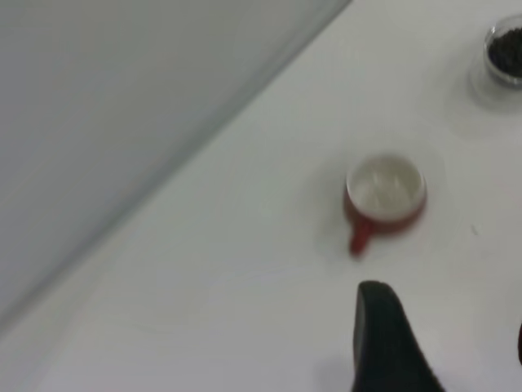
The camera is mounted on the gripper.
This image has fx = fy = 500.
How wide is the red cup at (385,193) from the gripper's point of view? 10.0 centimeters
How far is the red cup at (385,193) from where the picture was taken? 60.8 centimeters
